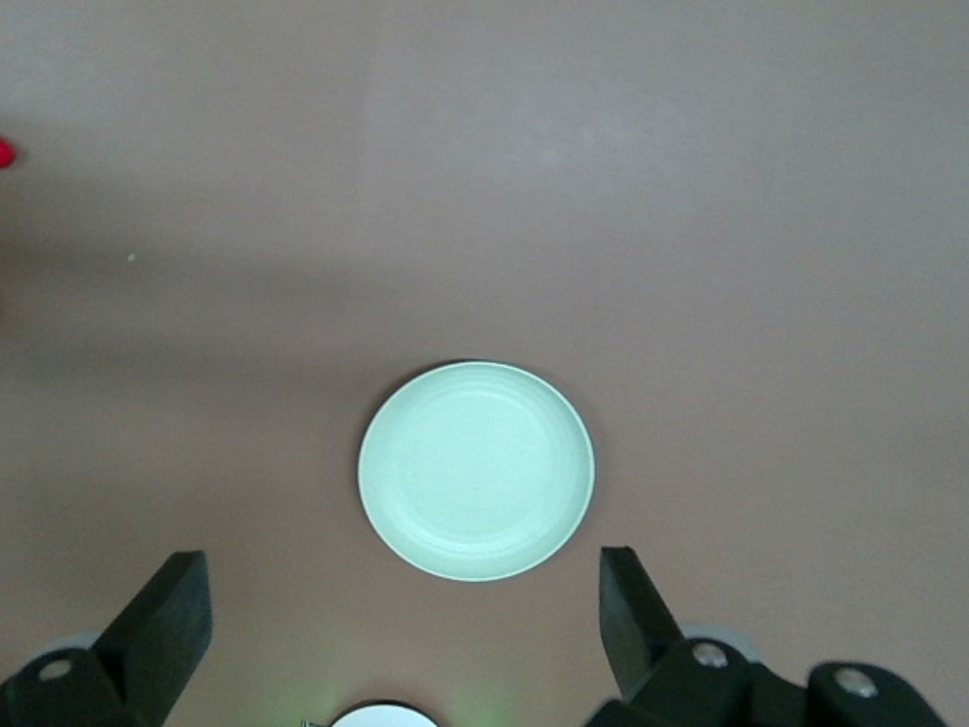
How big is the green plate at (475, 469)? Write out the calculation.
Actual span: about 22.2 cm
Edge pixels: (396, 552), (556, 392)
Span in the image = sqrt((556 - 396)^2 + (552 - 392)^2) = 226 px
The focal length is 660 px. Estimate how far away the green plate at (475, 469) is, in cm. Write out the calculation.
Depth = focal length * actual span / span in the image = 660 * 22.2 / 226 = 64.8 cm
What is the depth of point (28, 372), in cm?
63.4
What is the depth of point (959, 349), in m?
0.63
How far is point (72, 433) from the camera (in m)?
0.65
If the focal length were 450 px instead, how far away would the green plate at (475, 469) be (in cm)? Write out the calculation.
Depth = focal length * actual span / span in the image = 450 * 22.2 / 226 = 44.2 cm
